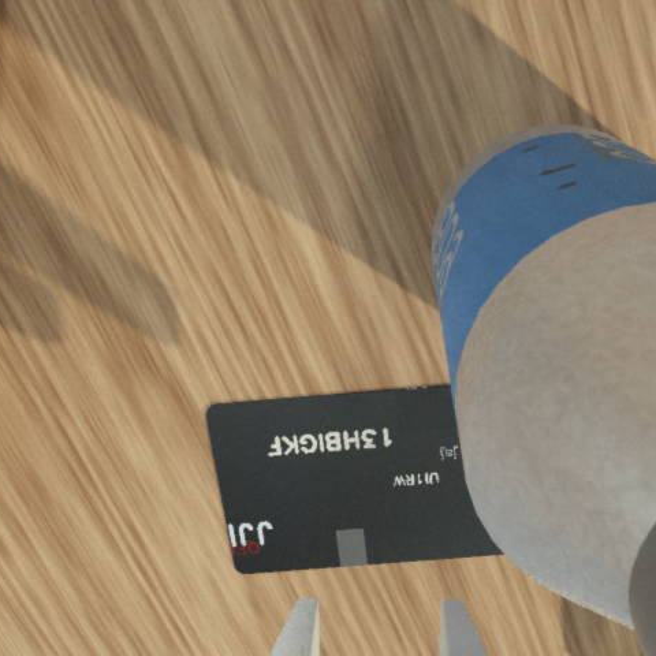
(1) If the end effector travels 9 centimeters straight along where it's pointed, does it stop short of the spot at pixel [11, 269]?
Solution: no
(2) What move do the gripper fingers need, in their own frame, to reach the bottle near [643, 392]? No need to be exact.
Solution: 3 centimeters to the right, 8 centimeters up and 6 centimeters back, relative to the hand.
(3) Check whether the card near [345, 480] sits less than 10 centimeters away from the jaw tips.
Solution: yes
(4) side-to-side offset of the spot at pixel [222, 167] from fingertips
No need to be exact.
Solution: Maybe 4 centimeters to the left.
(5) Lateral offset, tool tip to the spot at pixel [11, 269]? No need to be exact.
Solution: Estimate: 9 centimeters to the left.
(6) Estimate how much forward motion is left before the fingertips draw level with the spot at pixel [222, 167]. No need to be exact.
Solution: 6 centimeters.
